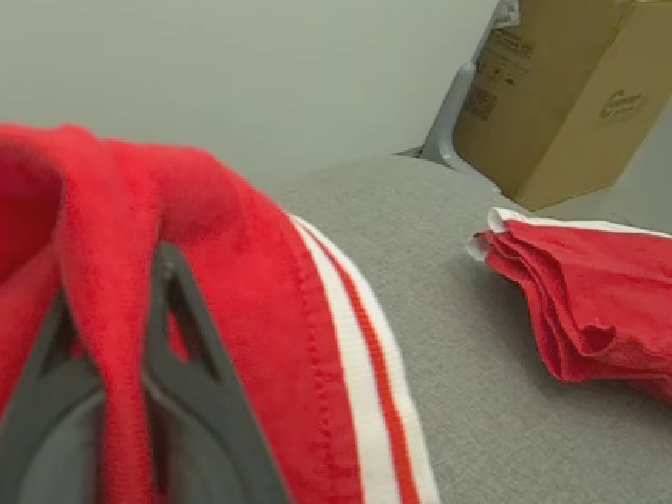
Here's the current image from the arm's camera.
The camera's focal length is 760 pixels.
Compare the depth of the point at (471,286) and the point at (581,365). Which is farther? the point at (471,286)
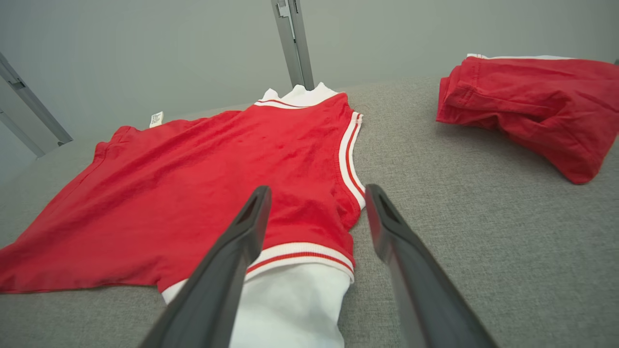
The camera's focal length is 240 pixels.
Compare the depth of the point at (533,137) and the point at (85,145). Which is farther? the point at (85,145)
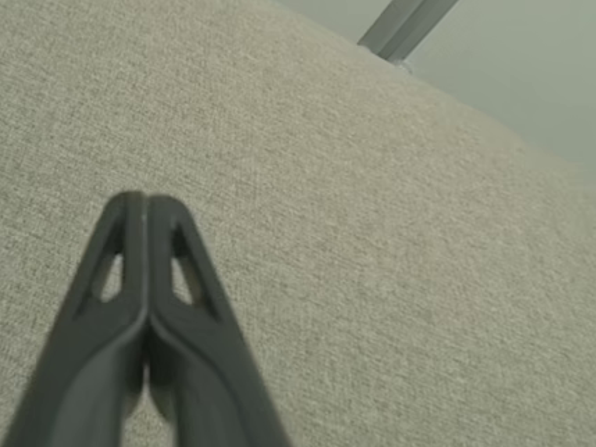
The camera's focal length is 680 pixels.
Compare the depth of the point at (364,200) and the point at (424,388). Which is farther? the point at (364,200)
